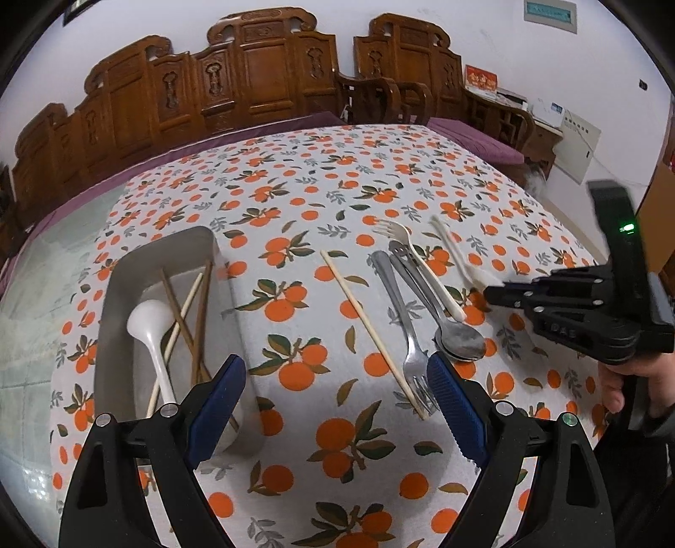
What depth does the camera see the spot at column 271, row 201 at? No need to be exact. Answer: around 35 cm
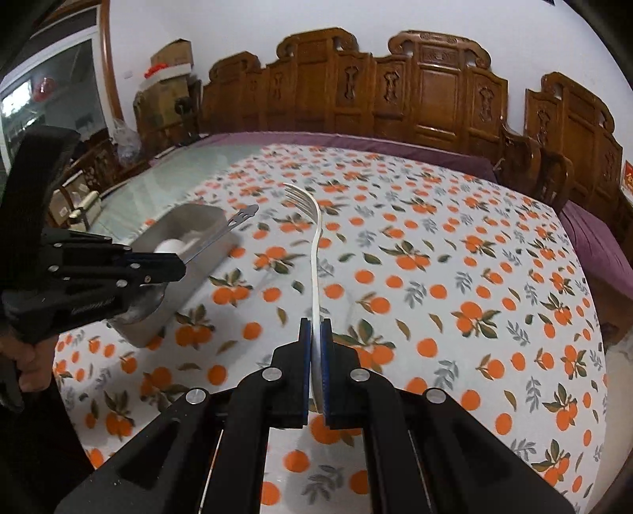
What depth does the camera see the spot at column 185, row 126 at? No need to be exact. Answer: around 151 cm
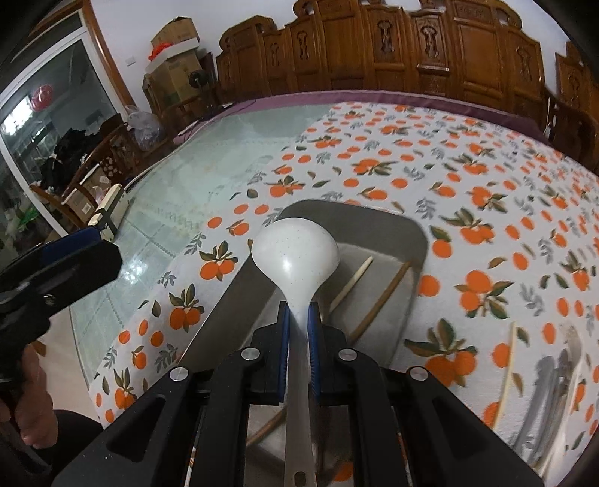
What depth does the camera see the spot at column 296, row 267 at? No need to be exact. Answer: around 13 cm
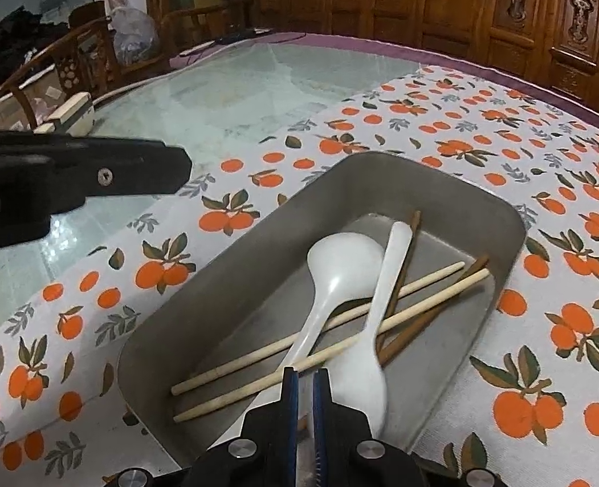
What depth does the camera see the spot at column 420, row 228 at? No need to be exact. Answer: around 24 cm
